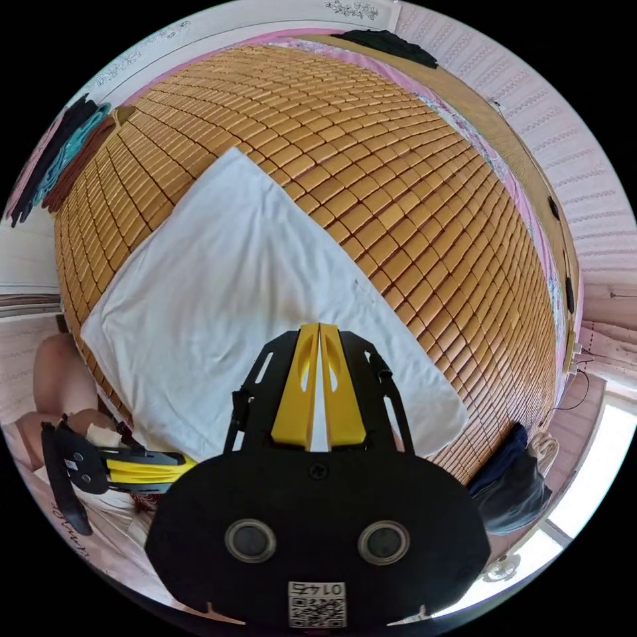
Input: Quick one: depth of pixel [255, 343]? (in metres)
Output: 0.168
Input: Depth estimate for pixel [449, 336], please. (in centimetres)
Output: 20.9
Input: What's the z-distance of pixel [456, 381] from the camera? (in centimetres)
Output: 21.7
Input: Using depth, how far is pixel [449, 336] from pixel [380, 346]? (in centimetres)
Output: 10.5
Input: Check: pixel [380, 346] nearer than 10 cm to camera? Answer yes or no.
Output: No
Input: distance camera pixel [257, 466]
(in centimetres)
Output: 4.3
